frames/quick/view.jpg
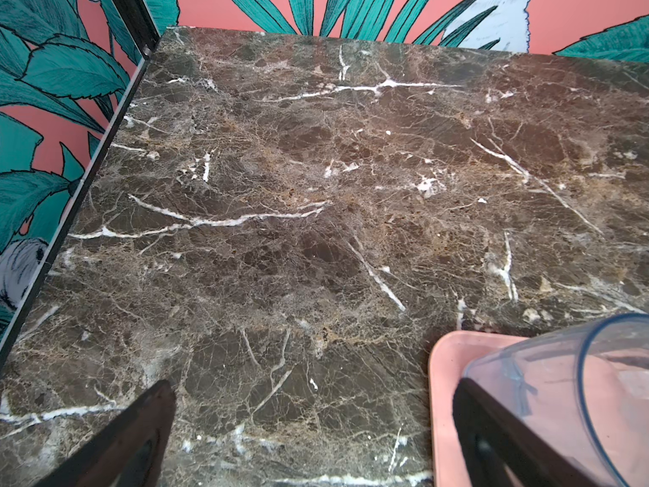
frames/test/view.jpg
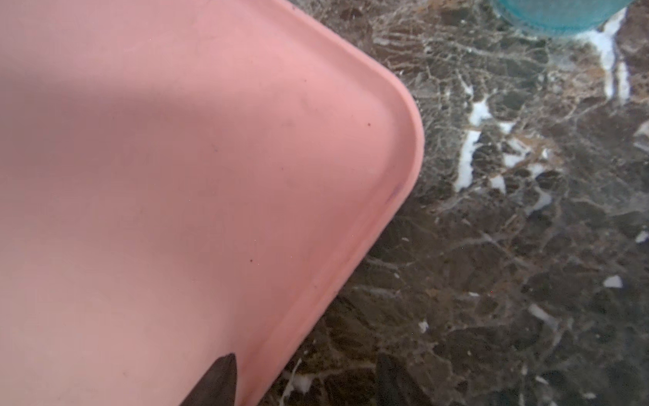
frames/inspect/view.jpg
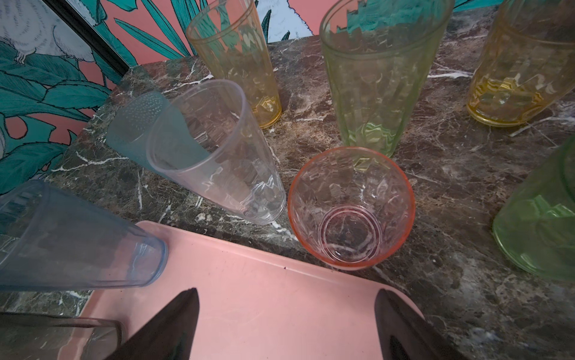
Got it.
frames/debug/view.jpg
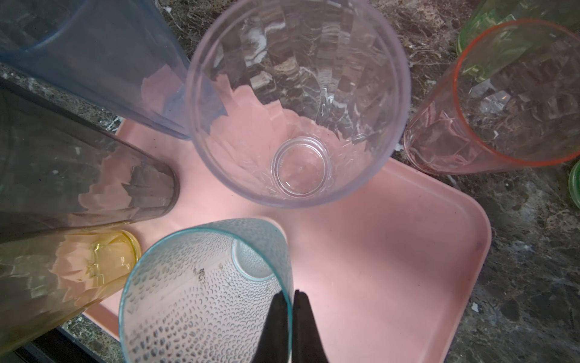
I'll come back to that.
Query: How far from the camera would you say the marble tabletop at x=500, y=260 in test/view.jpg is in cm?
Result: 10.6 cm
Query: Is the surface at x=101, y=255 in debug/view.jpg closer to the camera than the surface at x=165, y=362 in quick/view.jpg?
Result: yes
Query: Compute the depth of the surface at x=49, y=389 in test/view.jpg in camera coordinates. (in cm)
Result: 9.9 cm
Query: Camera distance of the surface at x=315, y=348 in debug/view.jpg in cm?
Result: 6.1 cm
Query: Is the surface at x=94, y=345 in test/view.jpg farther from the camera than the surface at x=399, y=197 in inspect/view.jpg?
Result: no
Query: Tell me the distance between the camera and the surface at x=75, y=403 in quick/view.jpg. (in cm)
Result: 24.5 cm
